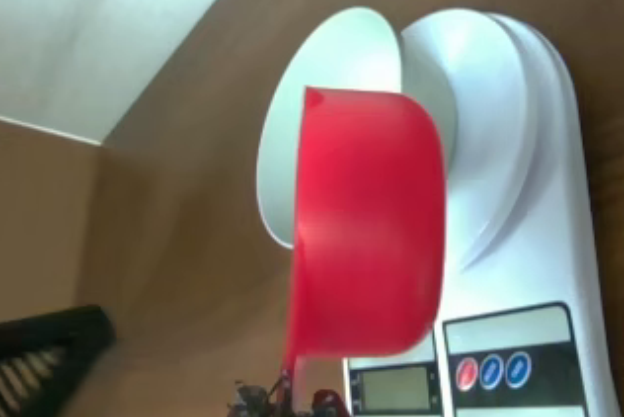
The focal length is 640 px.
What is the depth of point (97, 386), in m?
0.790
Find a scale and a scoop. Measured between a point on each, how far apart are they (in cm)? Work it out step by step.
Scale: at (492, 398), depth ~ 27.0 cm
Scoop: at (370, 216), depth ~ 10.9 cm
Difference in the image plane ~ 10.9 cm
Depth difference = 27.0 - 10.9 = 16.1 cm
Total distance = sqrt(difference in the image plane**2 + depth difference**2) = sqrt(10.9**2 + 16.1**2) = 19.4 cm
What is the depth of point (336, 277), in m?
0.109
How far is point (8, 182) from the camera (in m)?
1.008
